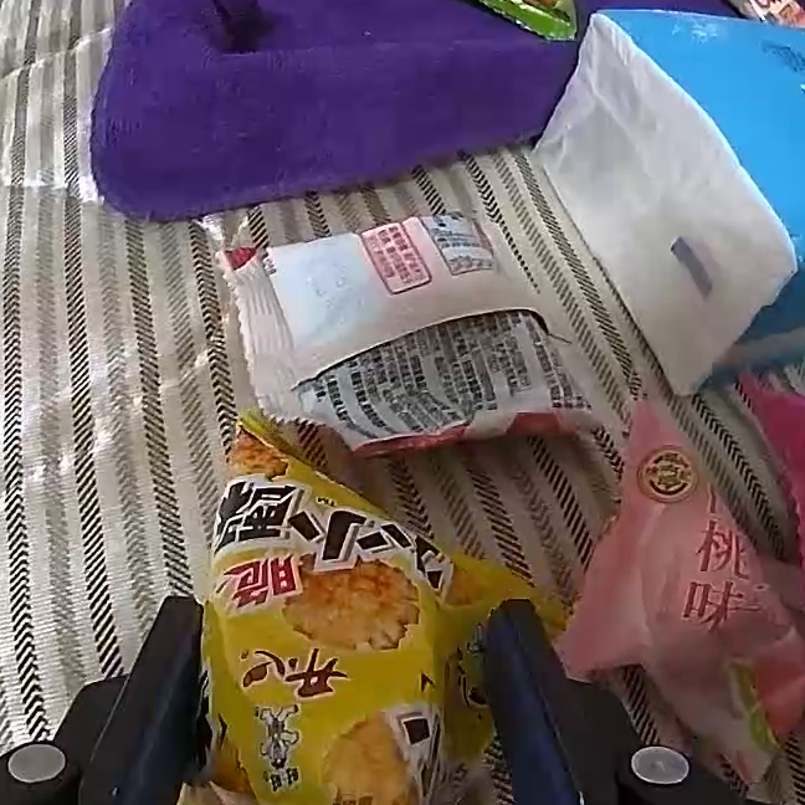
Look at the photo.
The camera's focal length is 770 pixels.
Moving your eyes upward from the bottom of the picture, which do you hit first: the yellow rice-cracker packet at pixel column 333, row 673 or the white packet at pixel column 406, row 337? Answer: the yellow rice-cracker packet
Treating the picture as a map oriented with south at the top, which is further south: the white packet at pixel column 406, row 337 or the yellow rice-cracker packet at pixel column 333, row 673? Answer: the white packet
